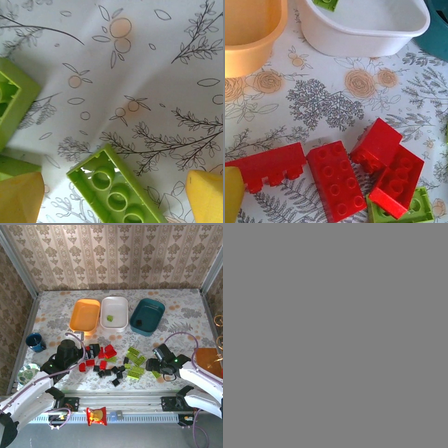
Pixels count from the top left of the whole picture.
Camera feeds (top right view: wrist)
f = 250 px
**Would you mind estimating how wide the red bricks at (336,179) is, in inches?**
approximately 1.4 inches

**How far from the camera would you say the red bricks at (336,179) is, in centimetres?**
approximately 21.5 centimetres

